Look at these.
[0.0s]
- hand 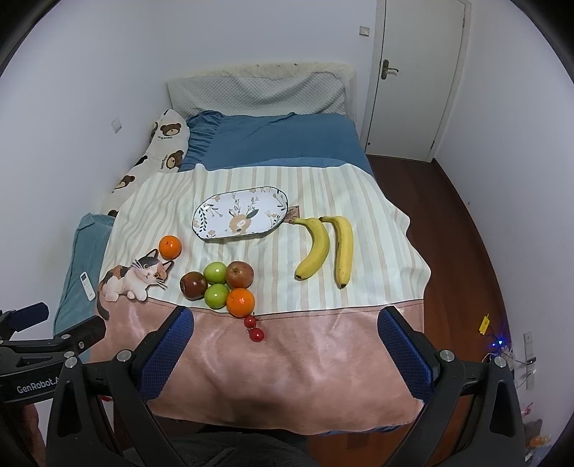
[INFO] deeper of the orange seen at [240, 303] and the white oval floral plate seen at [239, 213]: The white oval floral plate.
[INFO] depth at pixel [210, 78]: 132cm.
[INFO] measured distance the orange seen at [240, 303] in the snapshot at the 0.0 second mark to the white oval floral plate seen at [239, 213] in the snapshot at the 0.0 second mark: 26cm.
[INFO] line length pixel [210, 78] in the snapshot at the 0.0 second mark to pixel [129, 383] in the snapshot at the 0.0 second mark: 194cm.
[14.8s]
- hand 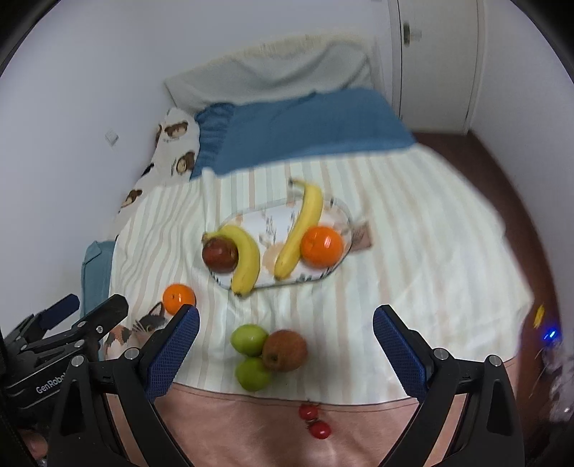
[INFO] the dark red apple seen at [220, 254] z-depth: 37cm.
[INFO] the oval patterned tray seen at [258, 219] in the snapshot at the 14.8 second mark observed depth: 43cm.
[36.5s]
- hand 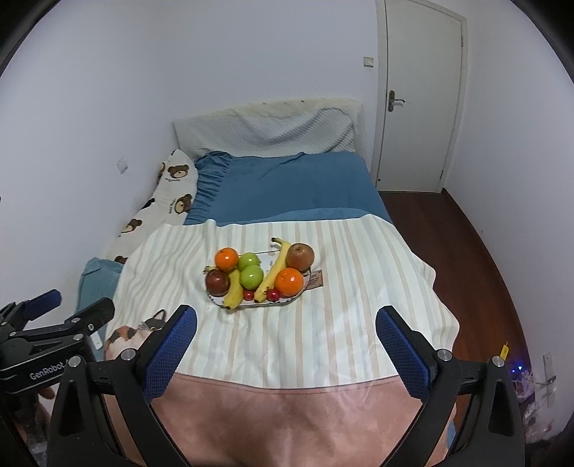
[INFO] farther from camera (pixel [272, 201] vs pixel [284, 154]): Pixel [284, 154].
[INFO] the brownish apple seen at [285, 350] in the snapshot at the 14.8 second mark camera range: 27cm.
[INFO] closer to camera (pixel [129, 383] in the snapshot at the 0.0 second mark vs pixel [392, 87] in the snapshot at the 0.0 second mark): Pixel [129, 383] in the snapshot at the 0.0 second mark.
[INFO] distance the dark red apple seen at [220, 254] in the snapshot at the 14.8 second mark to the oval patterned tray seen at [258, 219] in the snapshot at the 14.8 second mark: 11cm.
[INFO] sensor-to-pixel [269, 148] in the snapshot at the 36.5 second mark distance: 166cm.
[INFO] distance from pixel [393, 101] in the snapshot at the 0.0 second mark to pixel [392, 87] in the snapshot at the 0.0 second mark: 14cm.
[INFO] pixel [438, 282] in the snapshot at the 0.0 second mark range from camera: 118cm.
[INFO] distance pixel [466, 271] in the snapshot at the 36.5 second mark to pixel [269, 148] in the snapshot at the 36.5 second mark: 183cm.
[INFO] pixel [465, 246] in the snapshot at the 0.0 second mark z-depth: 132cm.
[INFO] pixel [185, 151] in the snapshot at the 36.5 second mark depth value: 166cm.
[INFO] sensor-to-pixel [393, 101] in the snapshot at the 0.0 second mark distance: 147cm.
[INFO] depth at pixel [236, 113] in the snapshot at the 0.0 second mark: 158cm.
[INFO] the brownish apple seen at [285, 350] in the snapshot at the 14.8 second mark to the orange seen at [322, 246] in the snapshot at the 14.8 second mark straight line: 15cm.
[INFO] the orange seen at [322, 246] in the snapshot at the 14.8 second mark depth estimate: 31cm.
